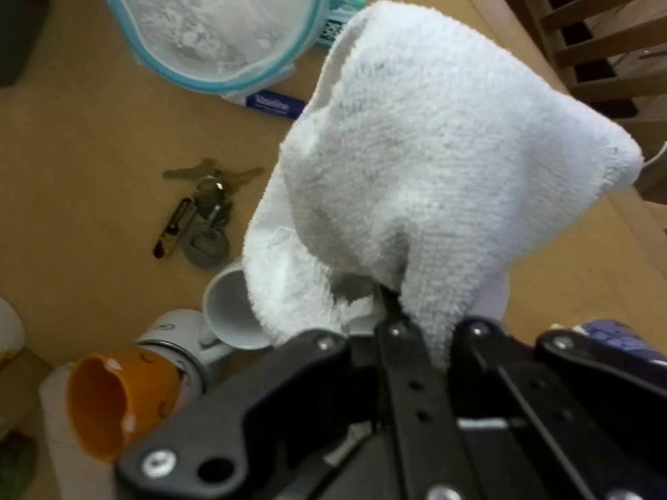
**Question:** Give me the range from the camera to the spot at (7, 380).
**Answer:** 19.6 inches.

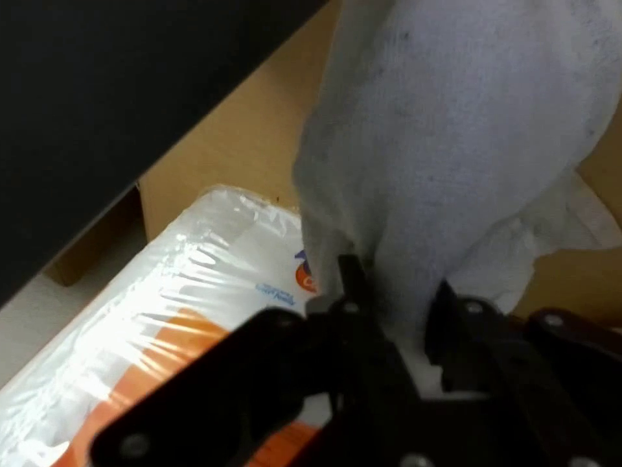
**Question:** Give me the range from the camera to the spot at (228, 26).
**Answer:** 7.0 inches.

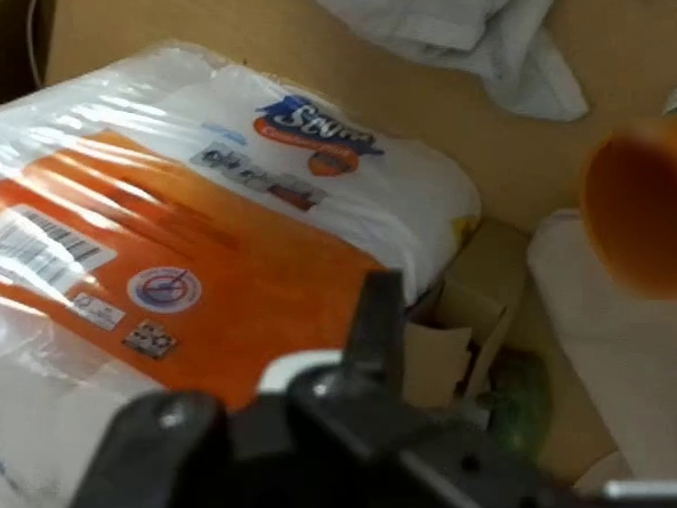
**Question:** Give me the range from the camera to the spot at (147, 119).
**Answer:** 21.9 inches.

